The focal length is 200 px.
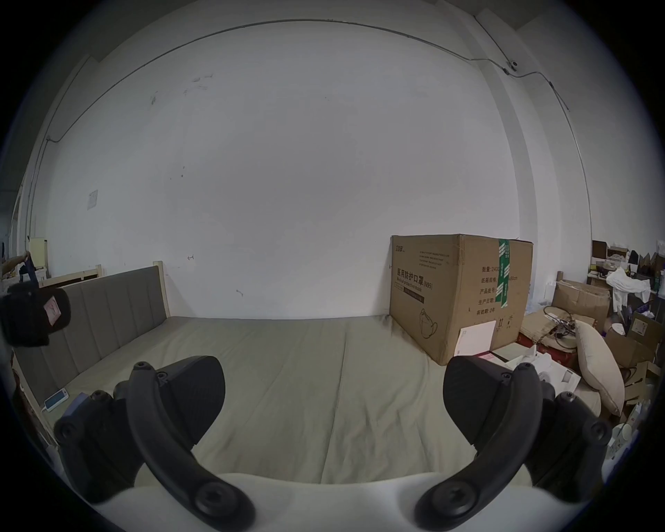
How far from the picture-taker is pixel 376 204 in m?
1.125

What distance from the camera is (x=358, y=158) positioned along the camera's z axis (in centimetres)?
107.7

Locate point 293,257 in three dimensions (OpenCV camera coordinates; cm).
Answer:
(-22.3, -4.9, 111.4)

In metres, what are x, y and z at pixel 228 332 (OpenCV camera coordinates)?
(-0.548, 0.349, 0.907)

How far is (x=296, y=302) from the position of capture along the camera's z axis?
114.4 cm

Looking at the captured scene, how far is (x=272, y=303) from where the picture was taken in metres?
1.128

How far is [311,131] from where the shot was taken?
1.026 m

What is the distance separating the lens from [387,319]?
3.677ft

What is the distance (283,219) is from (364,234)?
0.478 m

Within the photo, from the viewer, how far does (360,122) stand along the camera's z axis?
104.2cm

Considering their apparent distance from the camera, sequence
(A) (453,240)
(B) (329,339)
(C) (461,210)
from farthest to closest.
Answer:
(C) (461,210)
(B) (329,339)
(A) (453,240)

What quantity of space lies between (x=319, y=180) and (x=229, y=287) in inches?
33.05

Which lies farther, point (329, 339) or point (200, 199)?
point (200, 199)

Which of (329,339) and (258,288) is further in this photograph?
(258,288)

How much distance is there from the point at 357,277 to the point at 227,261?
0.787 meters

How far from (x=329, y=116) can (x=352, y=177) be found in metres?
0.457

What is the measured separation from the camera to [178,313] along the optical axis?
106.6 cm

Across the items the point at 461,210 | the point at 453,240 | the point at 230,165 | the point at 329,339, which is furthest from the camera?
the point at 461,210

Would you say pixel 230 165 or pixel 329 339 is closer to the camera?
pixel 329 339

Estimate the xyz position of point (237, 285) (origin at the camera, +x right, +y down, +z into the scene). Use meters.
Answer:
(-0.573, 0.116, 1.095)

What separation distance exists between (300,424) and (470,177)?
1.723m

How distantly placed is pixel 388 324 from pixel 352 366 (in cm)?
44.9

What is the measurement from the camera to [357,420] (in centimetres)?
40.7
